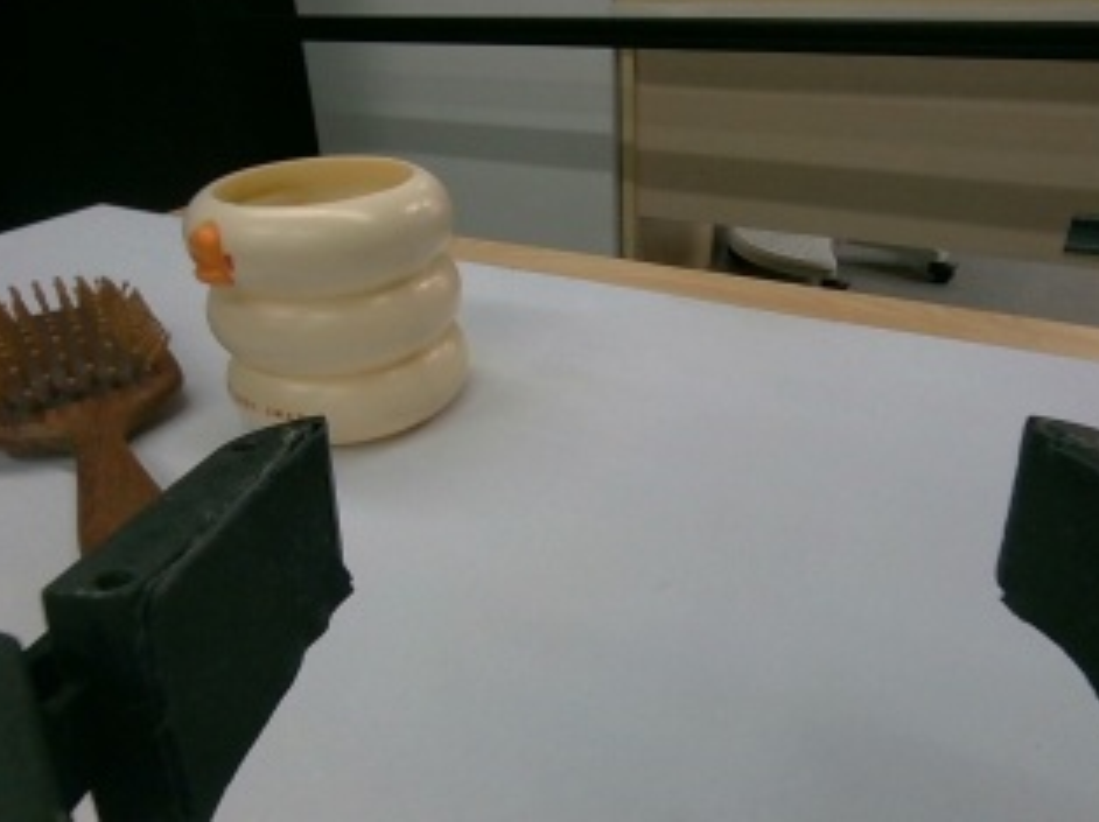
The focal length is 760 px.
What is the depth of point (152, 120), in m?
1.236
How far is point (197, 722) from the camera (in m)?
0.064
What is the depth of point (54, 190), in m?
1.091
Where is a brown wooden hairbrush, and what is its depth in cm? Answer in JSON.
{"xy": [64, 372], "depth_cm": 32.2}
